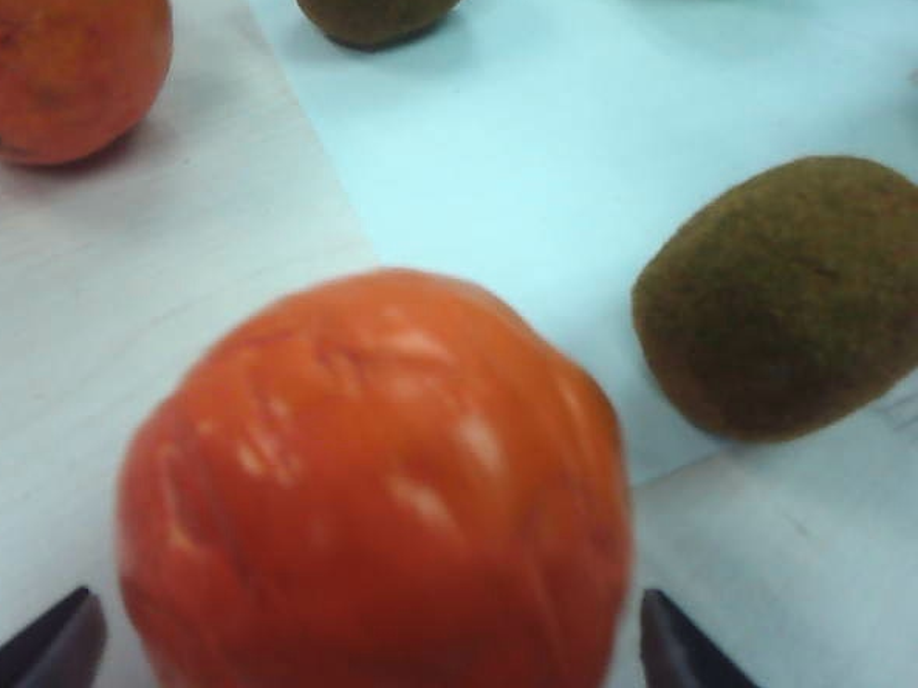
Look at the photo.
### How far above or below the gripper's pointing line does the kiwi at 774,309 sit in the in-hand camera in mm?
A correction of 16 millimeters up.

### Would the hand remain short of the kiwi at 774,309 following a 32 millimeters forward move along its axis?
Yep.

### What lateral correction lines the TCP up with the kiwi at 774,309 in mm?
73 millimeters right, approximately.

